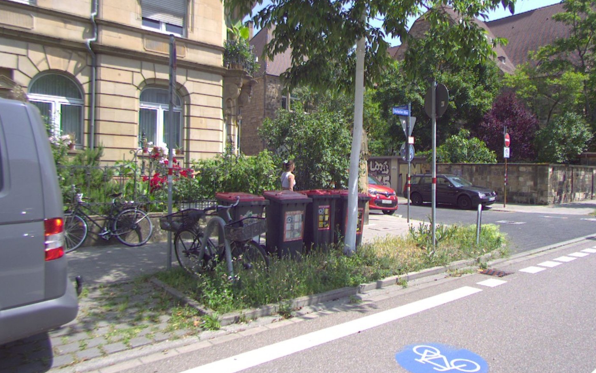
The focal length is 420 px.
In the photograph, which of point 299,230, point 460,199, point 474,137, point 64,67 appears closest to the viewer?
point 299,230

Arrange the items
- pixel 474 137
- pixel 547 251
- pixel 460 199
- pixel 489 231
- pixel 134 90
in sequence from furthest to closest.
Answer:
pixel 474 137 → pixel 460 199 → pixel 134 90 → pixel 489 231 → pixel 547 251

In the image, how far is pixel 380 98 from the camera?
3123 centimetres

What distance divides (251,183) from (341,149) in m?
3.00

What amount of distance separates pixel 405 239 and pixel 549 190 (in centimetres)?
1412

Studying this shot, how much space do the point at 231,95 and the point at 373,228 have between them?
25.2 ft

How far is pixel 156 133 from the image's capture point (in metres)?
14.0

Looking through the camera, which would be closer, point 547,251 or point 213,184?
point 547,251

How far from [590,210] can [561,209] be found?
99 cm

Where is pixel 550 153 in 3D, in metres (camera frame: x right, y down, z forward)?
(15.39, -1.93, 25.22)

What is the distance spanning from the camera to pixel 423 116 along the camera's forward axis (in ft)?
90.2

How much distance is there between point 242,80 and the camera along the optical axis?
50.6ft

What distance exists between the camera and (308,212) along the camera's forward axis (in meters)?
6.78

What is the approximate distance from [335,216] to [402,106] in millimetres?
7179

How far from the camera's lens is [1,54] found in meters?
11.3

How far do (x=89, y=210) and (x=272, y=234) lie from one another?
3596mm

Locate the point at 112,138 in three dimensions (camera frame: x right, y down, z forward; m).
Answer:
(-5.56, -1.39, 12.90)

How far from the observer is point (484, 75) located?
29.6 metres

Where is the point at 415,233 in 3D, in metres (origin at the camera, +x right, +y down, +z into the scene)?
(2.48, 0.96, 8.87)

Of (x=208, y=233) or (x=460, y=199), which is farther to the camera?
(x=460, y=199)

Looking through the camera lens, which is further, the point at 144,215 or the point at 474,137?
the point at 474,137

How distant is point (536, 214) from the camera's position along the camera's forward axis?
1570 cm

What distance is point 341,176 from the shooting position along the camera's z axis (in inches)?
444
